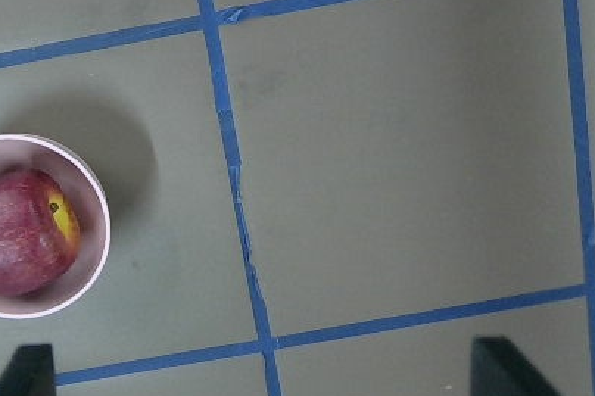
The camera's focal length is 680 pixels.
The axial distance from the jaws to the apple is 26.0 centimeters.
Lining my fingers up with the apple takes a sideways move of 13.9 centimeters to the left.
